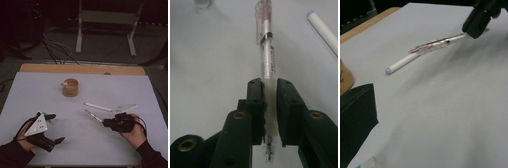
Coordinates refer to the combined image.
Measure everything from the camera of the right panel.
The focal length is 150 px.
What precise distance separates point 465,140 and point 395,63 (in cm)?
21.8

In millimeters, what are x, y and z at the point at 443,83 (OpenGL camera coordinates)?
(34, 1, -269)

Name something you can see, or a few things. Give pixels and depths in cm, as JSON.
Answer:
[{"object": "pen", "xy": [434, 43], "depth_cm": 23.4}]

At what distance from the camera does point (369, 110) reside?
0.083 meters

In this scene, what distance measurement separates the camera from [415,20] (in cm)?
48.7

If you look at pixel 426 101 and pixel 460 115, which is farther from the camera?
pixel 426 101

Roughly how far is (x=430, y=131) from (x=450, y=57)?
0.565 ft

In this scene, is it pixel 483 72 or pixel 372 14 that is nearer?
pixel 483 72

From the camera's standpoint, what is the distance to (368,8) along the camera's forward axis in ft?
7.966

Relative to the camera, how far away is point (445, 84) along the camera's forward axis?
26.6cm

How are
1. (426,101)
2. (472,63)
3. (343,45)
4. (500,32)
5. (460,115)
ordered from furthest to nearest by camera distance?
(343,45) → (500,32) → (472,63) → (426,101) → (460,115)

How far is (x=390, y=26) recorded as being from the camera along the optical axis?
48.1 cm

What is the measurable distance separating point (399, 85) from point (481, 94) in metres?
0.143

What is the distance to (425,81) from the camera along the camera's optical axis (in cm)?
27.9

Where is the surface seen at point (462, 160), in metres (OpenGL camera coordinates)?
(0.045, -0.089, -0.173)

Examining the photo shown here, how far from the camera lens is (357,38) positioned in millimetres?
445

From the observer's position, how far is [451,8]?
20.78 inches
